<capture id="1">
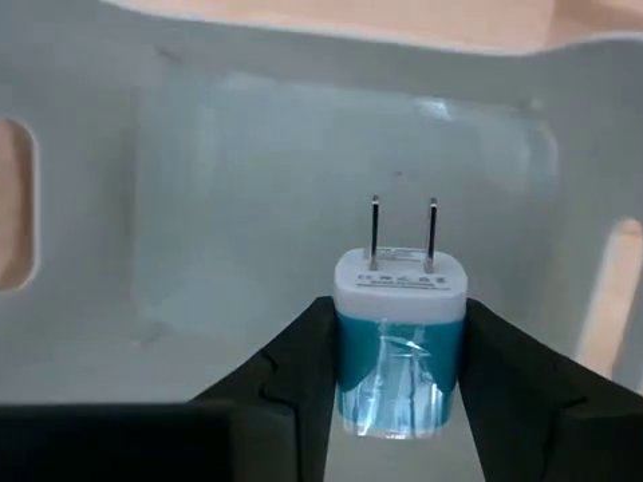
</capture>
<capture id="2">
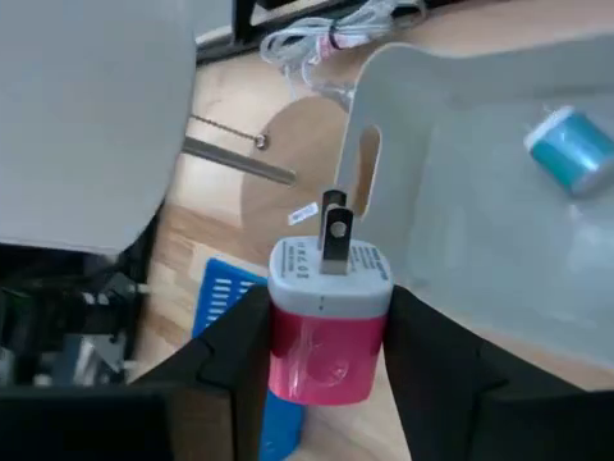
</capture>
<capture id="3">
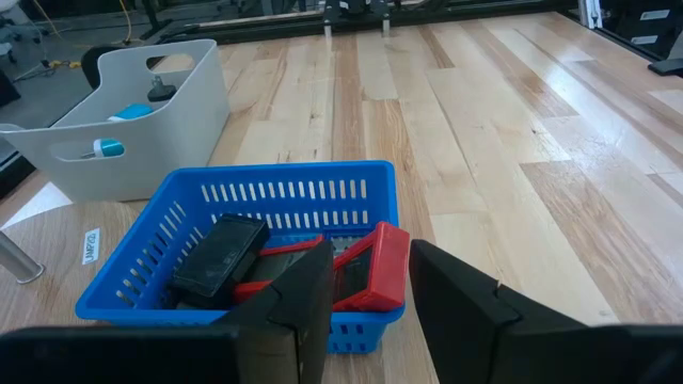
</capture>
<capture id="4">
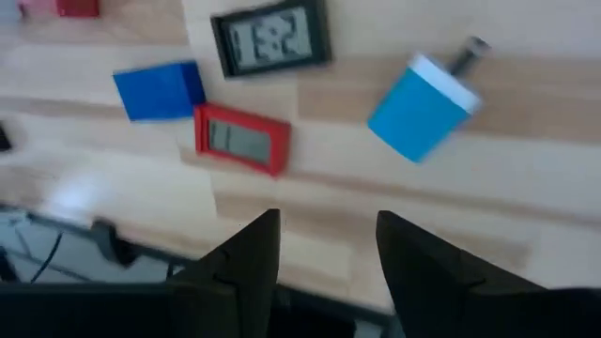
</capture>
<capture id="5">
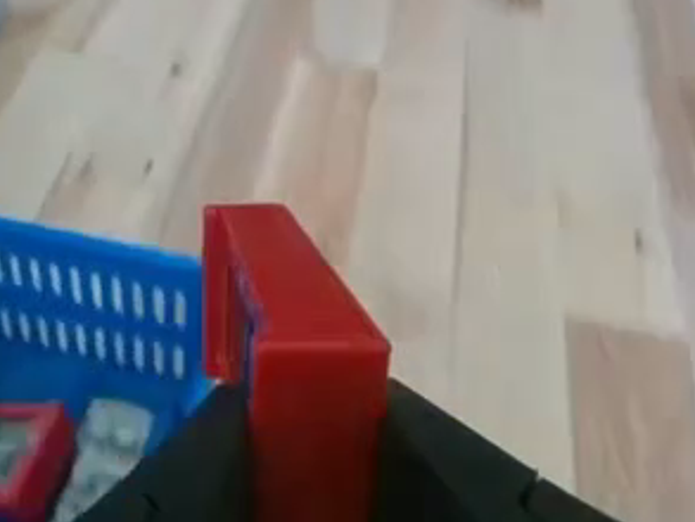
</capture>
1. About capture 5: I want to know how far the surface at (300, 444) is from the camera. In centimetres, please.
9.1 cm
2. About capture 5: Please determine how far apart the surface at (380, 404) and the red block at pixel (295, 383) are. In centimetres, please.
1.1 cm
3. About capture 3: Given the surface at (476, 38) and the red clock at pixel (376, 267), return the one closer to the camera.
The red clock at pixel (376, 267)
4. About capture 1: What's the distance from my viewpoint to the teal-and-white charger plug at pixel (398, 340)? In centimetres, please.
9.1 cm
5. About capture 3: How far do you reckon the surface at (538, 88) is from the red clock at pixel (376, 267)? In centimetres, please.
37.9 cm
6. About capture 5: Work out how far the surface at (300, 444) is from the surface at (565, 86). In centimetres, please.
37.4 cm
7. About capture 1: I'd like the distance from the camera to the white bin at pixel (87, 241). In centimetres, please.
18.2 cm
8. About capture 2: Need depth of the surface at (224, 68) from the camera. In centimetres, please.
50.9 cm
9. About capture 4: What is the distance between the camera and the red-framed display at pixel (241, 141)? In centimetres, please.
19.2 cm
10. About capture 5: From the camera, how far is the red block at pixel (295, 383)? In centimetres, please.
8.9 cm
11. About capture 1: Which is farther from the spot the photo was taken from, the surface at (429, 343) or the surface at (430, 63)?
The surface at (430, 63)
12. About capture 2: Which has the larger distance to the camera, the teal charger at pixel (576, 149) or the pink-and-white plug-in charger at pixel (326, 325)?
The teal charger
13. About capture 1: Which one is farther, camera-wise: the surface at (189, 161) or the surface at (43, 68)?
The surface at (189, 161)
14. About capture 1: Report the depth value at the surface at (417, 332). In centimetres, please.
9.0 cm
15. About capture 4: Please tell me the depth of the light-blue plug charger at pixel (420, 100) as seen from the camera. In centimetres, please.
13.0 cm
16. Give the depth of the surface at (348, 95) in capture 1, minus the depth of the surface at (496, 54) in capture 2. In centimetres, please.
-4.1 cm
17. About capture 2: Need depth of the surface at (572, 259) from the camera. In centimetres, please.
22.5 cm
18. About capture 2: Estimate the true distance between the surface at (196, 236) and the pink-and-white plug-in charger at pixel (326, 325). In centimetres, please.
43.1 cm
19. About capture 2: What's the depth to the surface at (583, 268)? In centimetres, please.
22.1 cm
